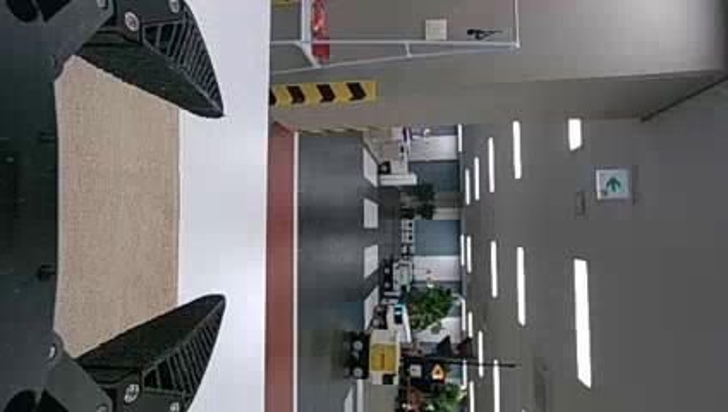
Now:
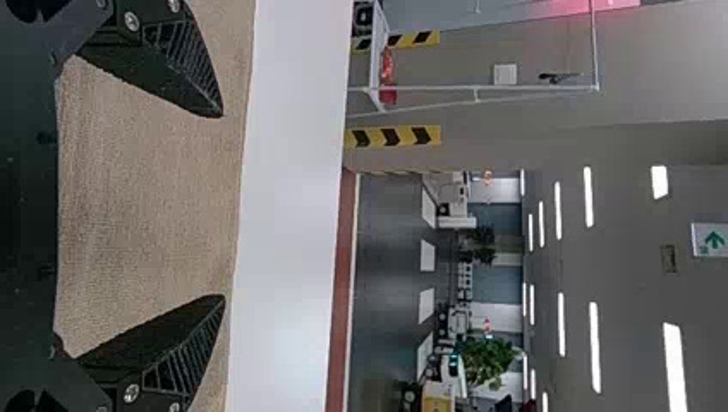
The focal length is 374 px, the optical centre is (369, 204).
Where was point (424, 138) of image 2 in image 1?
[360, 93]
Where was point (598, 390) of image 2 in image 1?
[523, 323]
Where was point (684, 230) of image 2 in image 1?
[591, 177]
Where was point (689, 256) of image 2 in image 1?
[594, 199]
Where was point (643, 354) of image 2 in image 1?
[558, 288]
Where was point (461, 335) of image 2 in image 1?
[404, 286]
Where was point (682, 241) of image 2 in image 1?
[589, 186]
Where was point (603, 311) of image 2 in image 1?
[528, 254]
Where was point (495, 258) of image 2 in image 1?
[435, 213]
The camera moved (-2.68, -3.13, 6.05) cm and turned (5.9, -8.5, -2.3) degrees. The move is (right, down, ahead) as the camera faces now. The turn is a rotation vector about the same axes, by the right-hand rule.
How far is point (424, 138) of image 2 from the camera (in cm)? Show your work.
In image 1: (360, 93)
Lens distortion: small
Without the rotation = (360, 93) rotated by (-5.9, 8.5, 2.3) degrees = (419, 134)
Shift in x = 419 − 424 = -5 px, too small to triangulate
Depth by eye ≈ 223.5 cm
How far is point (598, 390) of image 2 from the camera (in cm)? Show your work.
In image 1: (523, 323)
Lens distortion: small
Without the rotation = (523, 323) rotated by (-5.9, 8.5, 2.3) degrees = (595, 387)
Shift in x = 595 − 598 = -3 px, too small to triangulate
Depth by eye ≈ 533.6 cm
